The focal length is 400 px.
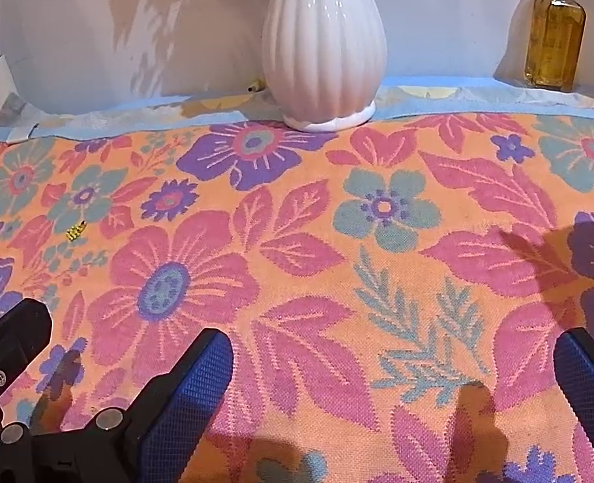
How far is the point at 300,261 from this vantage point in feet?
0.655

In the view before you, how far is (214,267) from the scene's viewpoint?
0.673ft

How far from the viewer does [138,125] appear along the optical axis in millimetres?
346

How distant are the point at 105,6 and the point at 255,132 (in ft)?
0.836

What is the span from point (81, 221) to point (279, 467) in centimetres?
21.2

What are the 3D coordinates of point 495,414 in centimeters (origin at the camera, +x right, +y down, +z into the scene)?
(7.0, 6.6, 12.6)

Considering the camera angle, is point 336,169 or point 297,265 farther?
point 336,169

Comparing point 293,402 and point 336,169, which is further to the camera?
point 336,169

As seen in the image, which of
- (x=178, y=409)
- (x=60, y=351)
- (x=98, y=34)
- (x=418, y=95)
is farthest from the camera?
(x=98, y=34)

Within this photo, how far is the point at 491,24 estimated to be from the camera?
1.014 ft

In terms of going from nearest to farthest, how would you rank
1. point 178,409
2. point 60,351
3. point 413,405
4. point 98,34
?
point 178,409 → point 413,405 → point 60,351 → point 98,34

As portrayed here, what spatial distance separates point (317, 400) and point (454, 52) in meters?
0.341

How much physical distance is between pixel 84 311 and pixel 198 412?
14.0cm

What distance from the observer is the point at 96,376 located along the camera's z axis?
16.8 cm

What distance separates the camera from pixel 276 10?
0.780 feet

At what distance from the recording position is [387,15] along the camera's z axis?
0.325m

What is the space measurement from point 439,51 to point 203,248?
0.951ft

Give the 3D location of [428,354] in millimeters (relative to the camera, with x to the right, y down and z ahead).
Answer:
(51, 46, 151)

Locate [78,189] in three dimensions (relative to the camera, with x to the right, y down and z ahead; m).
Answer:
(-0.177, -0.037, 0.286)

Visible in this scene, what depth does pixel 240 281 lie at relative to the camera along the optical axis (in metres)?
0.196

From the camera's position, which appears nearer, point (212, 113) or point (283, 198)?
point (283, 198)

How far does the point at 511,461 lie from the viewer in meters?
0.112

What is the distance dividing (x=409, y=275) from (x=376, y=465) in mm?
90
